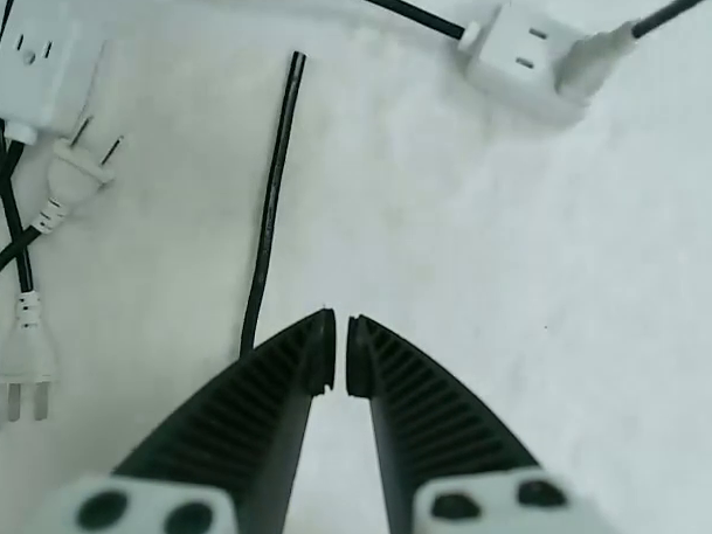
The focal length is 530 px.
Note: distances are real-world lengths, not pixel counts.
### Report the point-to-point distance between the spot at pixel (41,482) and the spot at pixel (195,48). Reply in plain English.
Looks like 20.2 centimetres.

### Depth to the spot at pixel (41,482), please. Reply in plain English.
Estimated at 23.6 centimetres.

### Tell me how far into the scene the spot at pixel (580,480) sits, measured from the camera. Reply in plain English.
Roughly 22.0 centimetres.

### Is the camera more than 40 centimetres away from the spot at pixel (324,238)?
no

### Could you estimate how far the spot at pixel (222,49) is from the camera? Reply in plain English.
It's roughly 22.7 centimetres from the lens.

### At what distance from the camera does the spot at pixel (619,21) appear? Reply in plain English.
Its depth is about 21.3 centimetres.

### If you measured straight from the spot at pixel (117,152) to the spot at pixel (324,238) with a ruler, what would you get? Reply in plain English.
My estimate is 9.8 centimetres.

